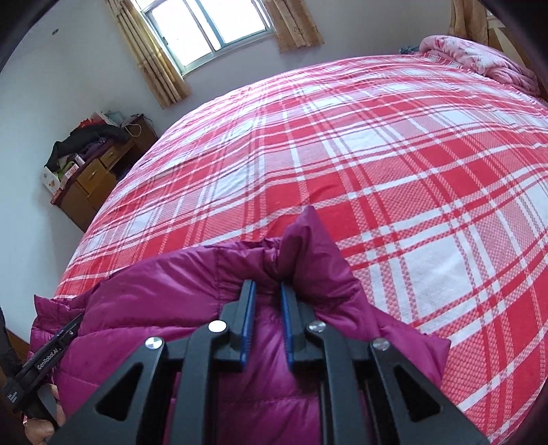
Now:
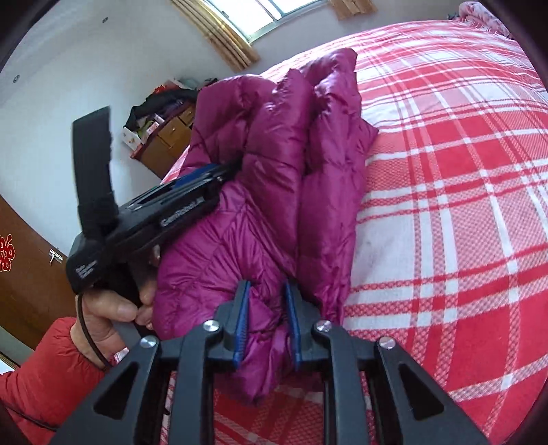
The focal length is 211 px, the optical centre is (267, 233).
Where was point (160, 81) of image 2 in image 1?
[87, 113]
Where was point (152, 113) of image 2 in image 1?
[74, 153]
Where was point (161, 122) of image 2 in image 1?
[81, 164]
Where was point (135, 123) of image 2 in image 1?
[56, 162]
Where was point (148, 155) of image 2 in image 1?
[67, 202]
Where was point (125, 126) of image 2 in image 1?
[46, 165]
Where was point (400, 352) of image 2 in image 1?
on the gripper
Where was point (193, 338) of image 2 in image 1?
on the gripper
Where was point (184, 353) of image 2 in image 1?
on the gripper
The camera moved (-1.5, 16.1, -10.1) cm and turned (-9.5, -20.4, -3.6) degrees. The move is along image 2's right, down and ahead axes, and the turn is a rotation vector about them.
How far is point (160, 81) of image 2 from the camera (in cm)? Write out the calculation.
In image 1: (87, 113)
Lens distortion: too large to triangulate
Estimated depth ≈ 174.8 cm
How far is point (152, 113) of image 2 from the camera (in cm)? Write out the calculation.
In image 1: (74, 153)
Lens distortion: too large to triangulate
Estimated depth ≈ 149.4 cm
